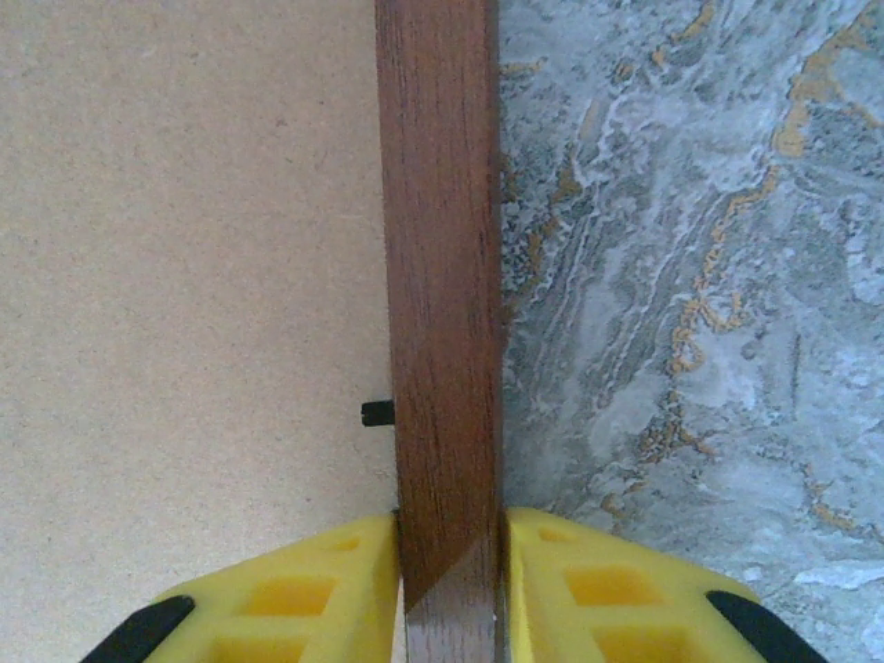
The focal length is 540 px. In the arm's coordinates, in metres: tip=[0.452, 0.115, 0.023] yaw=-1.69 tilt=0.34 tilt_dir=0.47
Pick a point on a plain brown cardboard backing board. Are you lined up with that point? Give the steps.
Plain brown cardboard backing board: at (195, 344)
Going straight down, the gripper lands at: (449, 536)
Gap right in the image ≈ -0.050 m
Gap up in the image ≈ 0.032 m
Image right, in the arm's axes = (cos(yaw), sin(yaw)) = (cos(-1.69), sin(-1.69)) = (-0.119, -0.993)
Image up, in the arm's axes = (-sin(yaw), cos(yaw)) = (0.993, -0.119)
Move = gap right × image right + gap up × image up = -0.050 × (-0.119, -0.993) + 0.032 × (0.993, -0.119) = (0.038, 0.046) m
New position = tip + move = (0.452, 0.115) + (0.038, 0.046) = (0.490, 0.161) m
Distance to move = √(0.038² + 0.046²) = 0.060 m
Lined up (within 0.02 m)? 0.060 ≥ 0.02, so no
